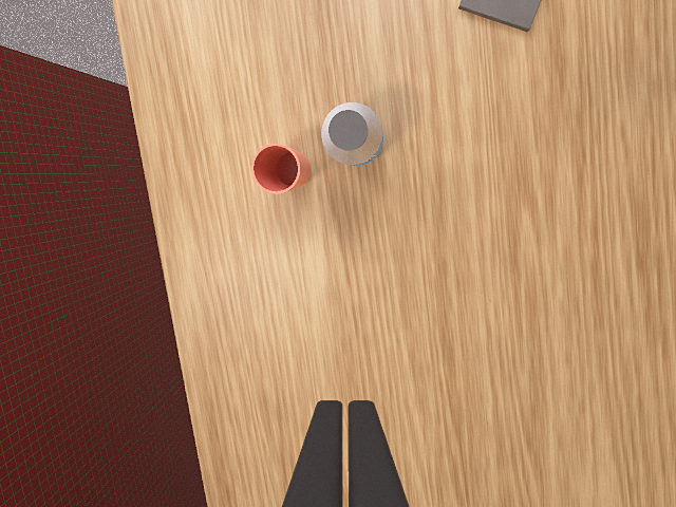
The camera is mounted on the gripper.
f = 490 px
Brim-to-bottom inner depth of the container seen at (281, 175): 75 mm
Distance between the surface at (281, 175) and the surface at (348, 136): 144 mm
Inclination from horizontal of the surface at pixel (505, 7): 0 deg
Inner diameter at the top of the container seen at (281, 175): 39 mm
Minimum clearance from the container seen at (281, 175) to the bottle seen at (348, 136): 26 mm
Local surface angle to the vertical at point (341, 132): 90 deg
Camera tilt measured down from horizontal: 79 deg
